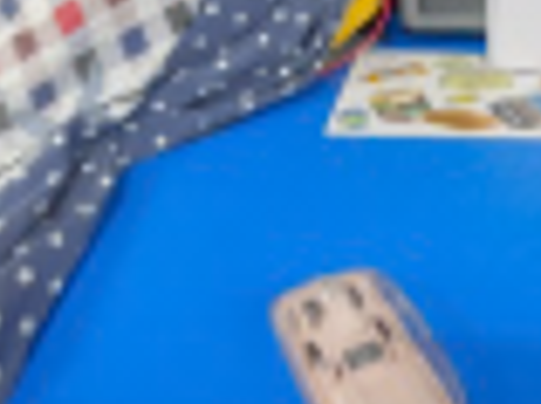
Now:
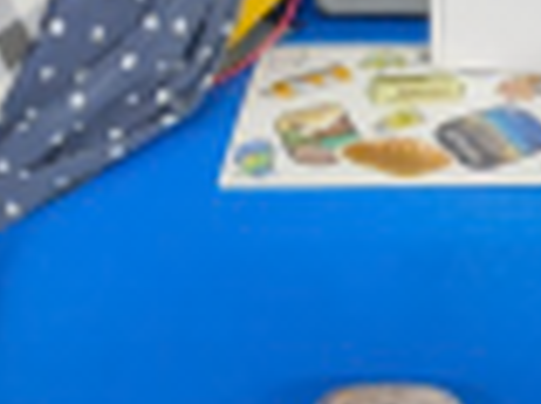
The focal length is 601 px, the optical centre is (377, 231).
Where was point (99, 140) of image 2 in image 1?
[234, 97]
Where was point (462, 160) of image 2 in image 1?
[507, 123]
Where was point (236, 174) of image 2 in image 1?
[337, 127]
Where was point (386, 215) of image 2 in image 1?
[448, 154]
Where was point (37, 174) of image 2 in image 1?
[185, 115]
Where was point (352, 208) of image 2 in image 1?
[423, 149]
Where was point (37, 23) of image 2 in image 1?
[196, 4]
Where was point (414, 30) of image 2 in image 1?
[477, 43]
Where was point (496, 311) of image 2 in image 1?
[524, 209]
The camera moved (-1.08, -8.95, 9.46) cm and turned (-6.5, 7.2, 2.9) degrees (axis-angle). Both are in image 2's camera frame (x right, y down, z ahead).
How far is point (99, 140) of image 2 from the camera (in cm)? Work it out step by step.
In image 1: (234, 97)
Lens distortion: too large to triangulate
Depth by eye ≈ 31.0 cm
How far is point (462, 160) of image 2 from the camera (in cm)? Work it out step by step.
In image 1: (507, 123)
Lens distortion: small
Corrected for the turn = (507, 123) rotated by (6.5, -7.2, -2.9) degrees = (425, 49)
Disparity in y = 49 - 160 = -111 px
Pixels from centre = 49 - 231 = -182 px
Depth = (focal length · move down - pixels from centre · move ahead) / disparity = (601 · (-8.95) - (-182) · 9.46) / (-111) = (-5378.95 - (-1721.72)) / (-111) = -3657.23 / (-111) = 32.9 cm
